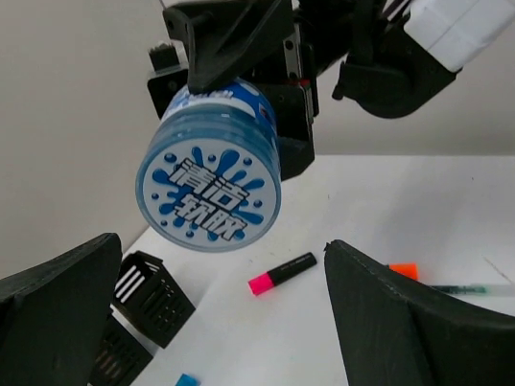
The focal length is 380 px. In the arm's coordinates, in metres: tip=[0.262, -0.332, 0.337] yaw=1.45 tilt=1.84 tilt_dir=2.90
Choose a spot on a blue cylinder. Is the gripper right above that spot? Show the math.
Blue cylinder: pixel (209, 173)
Where the gripper would land: below the picture
Offset right in the picture ≈ 0.003 m
Offset up in the picture ≈ 0.023 m
Picture right, in the arm's axes = (cos(yaw), sin(yaw)) = (cos(1.45), sin(1.45)) = (0.121, 0.993)
Picture up, in the arm's axes = (-sin(yaw), cos(yaw)) = (-0.993, 0.121)
Move = offset right × picture right + offset up × picture up = 0.003 × (0.121, 0.993) + 0.023 × (-0.993, 0.121) = (-0.022, 0.006) m
New position = tip + move = (0.262, -0.332) + (-0.022, 0.006) = (0.240, -0.326) m
Length of the move = √((-0.022)² + 0.006²) = 0.023 m
Lined up (within 0.02 m)? 0.023 ≥ 0.02, so no
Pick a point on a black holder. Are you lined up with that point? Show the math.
Black holder: pixel (150, 297)
Where the gripper would land: below the picture
Offset right in the picture ≈ -0.212 m
Offset up in the picture ≈ 0.242 m
Picture right, in the arm's axes = (cos(yaw), sin(yaw)) = (cos(1.45), sin(1.45)) = (0.121, 0.993)
Picture up, in the arm's axes = (-sin(yaw), cos(yaw)) = (-0.993, 0.121)
Move = offset right × picture right + offset up × picture up = -0.212 × (0.121, 0.993) + 0.242 × (-0.993, 0.121) = (-0.266, -0.181) m
New position = tip + move = (0.262, -0.332) + (-0.266, -0.181) = (-0.004, -0.513) m
Length of the move = √((-0.266)² + (-0.181)²) = 0.322 m
Lined up (within 0.02 m)? 0.322 ≥ 0.02, so no
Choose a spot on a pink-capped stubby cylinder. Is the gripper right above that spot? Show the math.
Pink-capped stubby cylinder: pixel (292, 268)
Where the gripper would land: below the picture
Offset right in the picture ≈ -0.025 m
Offset up in the picture ≈ 0.291 m
Picture right, in the arm's axes = (cos(yaw), sin(yaw)) = (cos(1.45), sin(1.45)) = (0.121, 0.993)
Picture up, in the arm's axes = (-sin(yaw), cos(yaw)) = (-0.993, 0.121)
Move = offset right × picture right + offset up × picture up = -0.025 × (0.121, 0.993) + 0.291 × (-0.993, 0.121) = (-0.292, 0.010) m
New position = tip + move = (0.262, -0.332) + (-0.292, 0.010) = (-0.030, -0.322) m
Length of the move = √((-0.292)² + 0.010²) = 0.292 m
Lined up (within 0.02 m)? 0.292 ≥ 0.02, so no
